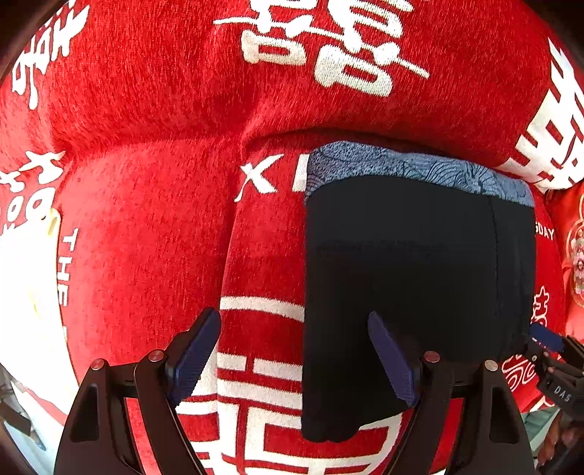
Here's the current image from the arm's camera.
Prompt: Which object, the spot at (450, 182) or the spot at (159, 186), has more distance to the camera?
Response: spot at (159, 186)

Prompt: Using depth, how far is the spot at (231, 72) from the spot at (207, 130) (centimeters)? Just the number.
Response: 8.7

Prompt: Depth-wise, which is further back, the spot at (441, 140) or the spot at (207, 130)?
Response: spot at (207, 130)

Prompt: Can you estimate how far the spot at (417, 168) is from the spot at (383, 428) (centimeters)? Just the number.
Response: 23.5

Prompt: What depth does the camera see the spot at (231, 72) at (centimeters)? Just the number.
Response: 15.3

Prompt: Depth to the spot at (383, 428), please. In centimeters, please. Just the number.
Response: 15.7

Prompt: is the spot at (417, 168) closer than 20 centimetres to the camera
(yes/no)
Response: Yes.

